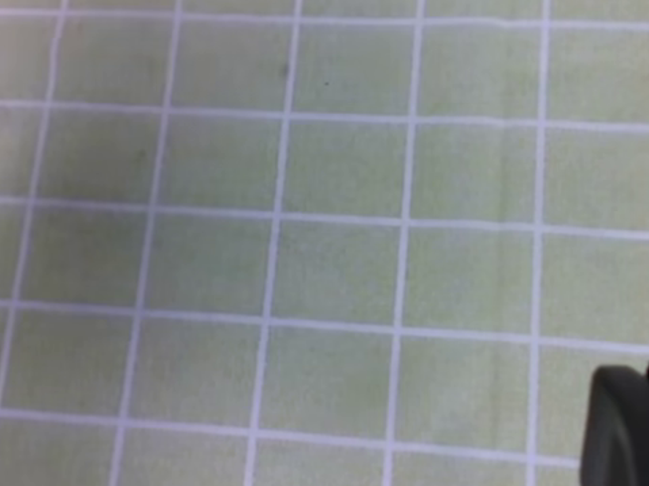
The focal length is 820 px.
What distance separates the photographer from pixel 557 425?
27.4 centimetres

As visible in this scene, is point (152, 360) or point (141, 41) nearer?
point (152, 360)

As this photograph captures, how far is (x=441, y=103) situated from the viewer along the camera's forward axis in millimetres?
304

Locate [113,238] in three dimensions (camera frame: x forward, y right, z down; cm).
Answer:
(30.7, -7.8, -0.1)

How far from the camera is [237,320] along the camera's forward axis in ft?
0.968

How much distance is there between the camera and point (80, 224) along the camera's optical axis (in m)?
0.310

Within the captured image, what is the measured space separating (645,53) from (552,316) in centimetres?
10.2

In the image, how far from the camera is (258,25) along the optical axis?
0.319 m

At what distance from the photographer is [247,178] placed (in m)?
0.307

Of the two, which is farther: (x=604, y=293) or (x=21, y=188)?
(x=21, y=188)

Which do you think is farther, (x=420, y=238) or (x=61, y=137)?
(x=61, y=137)

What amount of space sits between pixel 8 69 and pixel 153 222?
0.088m

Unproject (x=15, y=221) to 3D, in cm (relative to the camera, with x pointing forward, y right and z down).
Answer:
(31.3, -11.6, -0.8)

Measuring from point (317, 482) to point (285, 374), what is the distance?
0.125 feet

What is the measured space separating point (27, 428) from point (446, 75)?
198 millimetres

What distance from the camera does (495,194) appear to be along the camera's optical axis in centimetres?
29.4

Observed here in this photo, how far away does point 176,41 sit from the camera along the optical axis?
0.322 m

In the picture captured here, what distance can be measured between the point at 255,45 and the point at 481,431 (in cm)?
16.5

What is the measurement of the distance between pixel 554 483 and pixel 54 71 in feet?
0.783

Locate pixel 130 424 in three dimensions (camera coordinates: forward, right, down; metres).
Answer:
(0.291, -0.068, 0.064)

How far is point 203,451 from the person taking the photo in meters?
0.286
